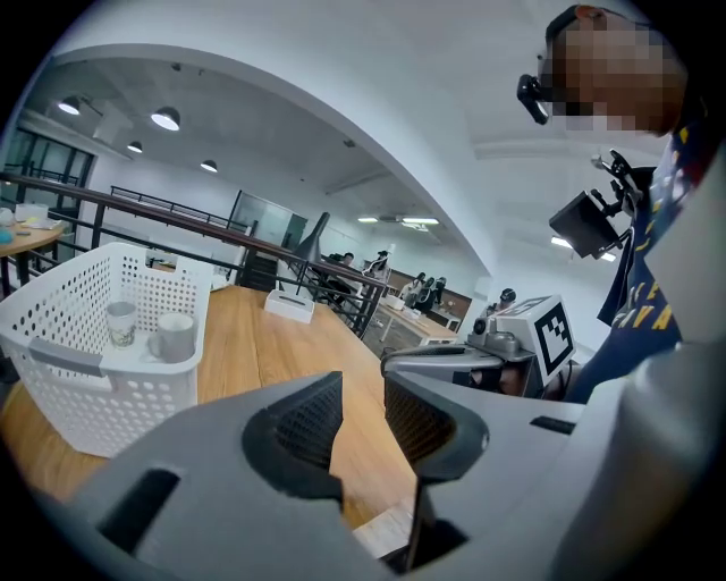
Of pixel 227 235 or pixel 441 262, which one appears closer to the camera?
pixel 227 235

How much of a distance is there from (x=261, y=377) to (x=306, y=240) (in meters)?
0.61

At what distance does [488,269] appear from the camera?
3.28 metres

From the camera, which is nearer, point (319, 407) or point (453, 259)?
point (319, 407)

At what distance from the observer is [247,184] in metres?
4.34

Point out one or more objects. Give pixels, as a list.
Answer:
- basket (79,387)

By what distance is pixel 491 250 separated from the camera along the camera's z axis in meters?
3.19

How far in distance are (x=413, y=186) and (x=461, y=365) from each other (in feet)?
6.66

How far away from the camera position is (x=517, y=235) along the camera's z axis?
126.43 inches

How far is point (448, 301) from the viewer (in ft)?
14.66

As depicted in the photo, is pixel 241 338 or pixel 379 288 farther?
pixel 379 288

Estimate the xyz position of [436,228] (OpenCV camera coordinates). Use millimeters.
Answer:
(2125, -1687, 4536)

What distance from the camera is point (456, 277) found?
435.5 cm

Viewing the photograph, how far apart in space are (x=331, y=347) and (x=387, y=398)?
577mm

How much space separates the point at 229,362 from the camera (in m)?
0.34

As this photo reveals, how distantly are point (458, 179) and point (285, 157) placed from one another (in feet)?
15.01

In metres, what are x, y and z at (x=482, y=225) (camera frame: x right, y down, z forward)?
(2.244, -1.159, 2.696)

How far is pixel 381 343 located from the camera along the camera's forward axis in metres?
2.80
